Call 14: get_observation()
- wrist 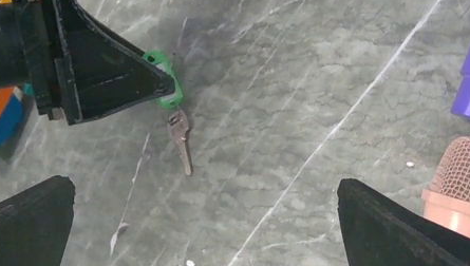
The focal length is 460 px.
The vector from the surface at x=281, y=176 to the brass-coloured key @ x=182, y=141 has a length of 94 mm.
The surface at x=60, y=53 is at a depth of 287 mm.
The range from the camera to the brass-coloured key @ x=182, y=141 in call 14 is 362 mm.
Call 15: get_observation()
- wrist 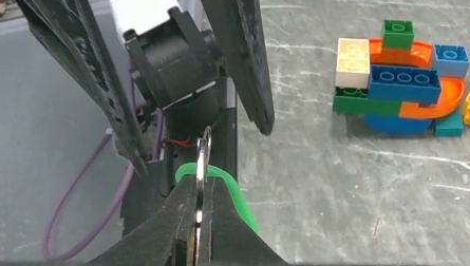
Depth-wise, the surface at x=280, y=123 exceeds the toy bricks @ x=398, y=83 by 79 mm.
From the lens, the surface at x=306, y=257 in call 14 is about 286 mm away.
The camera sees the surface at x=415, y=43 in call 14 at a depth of 270 mm.
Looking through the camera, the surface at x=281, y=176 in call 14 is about 306 mm away.
